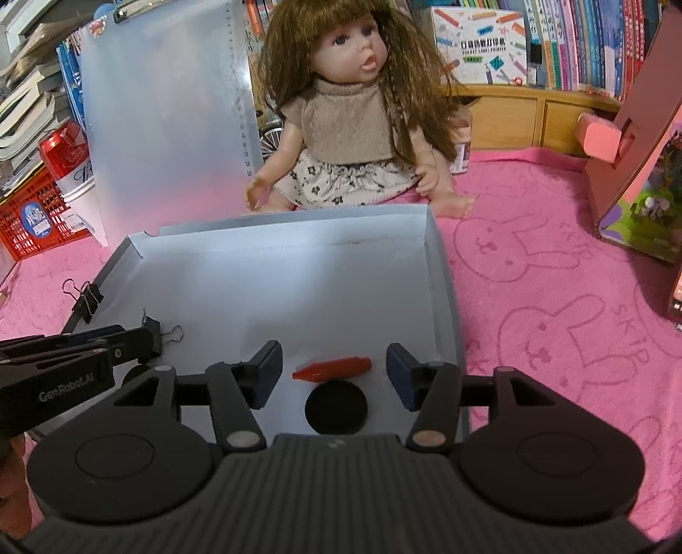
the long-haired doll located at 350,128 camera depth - 27.0 cm
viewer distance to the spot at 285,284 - 23.5 cm
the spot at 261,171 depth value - 29.8 cm
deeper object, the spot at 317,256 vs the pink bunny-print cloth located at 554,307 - the spot at 317,256
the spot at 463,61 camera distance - 28.1 cm
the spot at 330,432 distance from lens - 15.1 cm
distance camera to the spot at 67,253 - 37.3 cm
